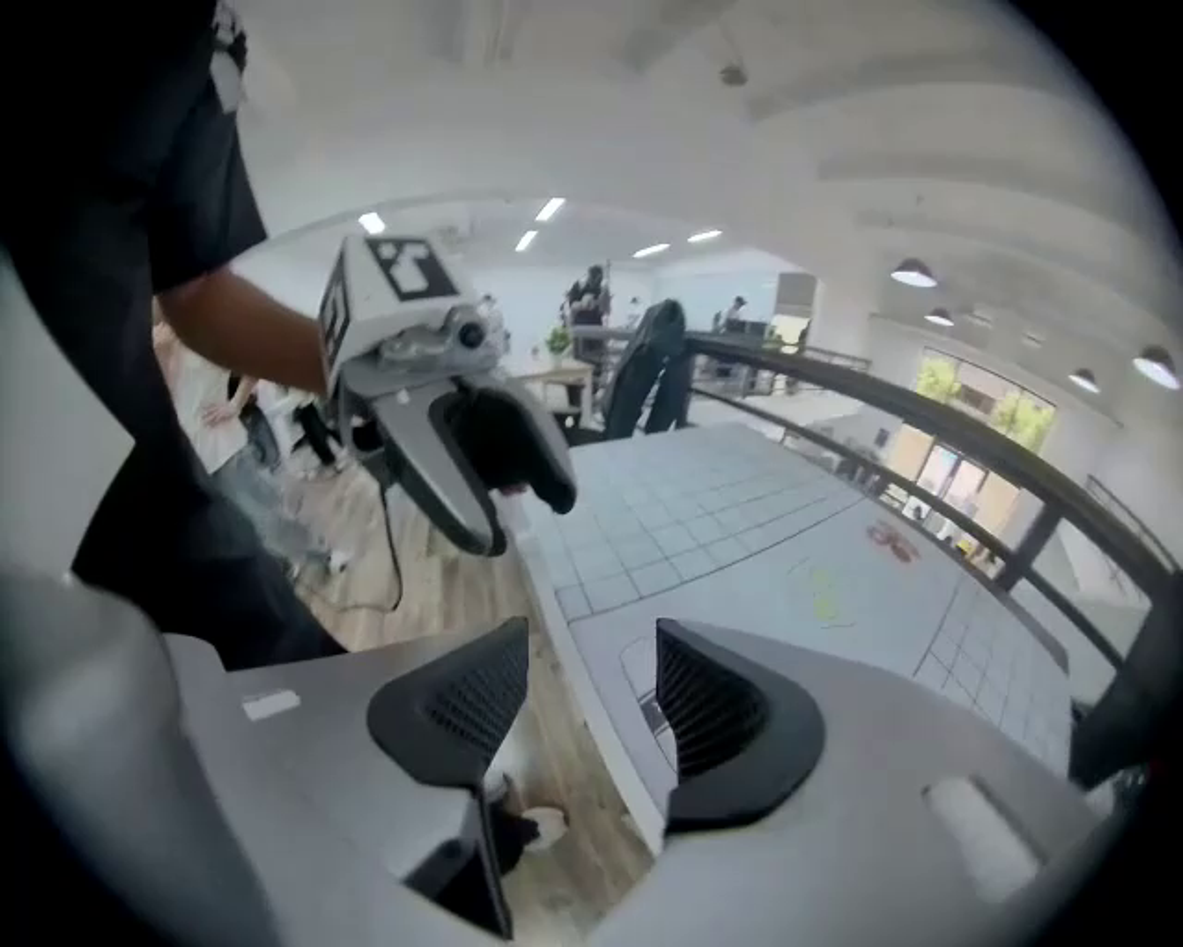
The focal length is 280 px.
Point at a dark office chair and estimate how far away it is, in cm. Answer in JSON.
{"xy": [647, 372], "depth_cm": 103.1}
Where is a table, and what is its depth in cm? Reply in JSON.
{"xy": [777, 502], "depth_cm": 51.2}
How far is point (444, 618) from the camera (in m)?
1.046
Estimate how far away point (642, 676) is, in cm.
25.9
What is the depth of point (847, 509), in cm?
47.8
